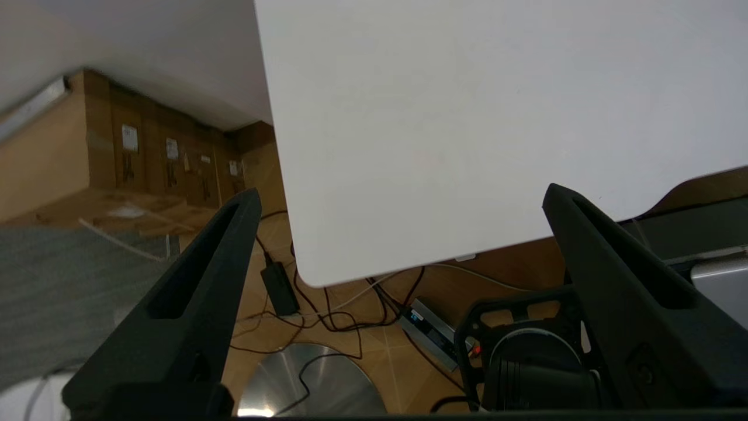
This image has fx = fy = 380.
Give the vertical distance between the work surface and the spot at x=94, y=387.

Around 39.6 centimetres.

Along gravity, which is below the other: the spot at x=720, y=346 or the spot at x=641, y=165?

The spot at x=641, y=165.

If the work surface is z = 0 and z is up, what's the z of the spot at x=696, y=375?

Around 35.8 centimetres.

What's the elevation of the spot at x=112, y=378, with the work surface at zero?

Around 39.4 centimetres.

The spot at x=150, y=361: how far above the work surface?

Around 39.0 centimetres.

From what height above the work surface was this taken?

Around 44.0 centimetres.

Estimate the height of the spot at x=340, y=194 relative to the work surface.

Around 0.0 centimetres.

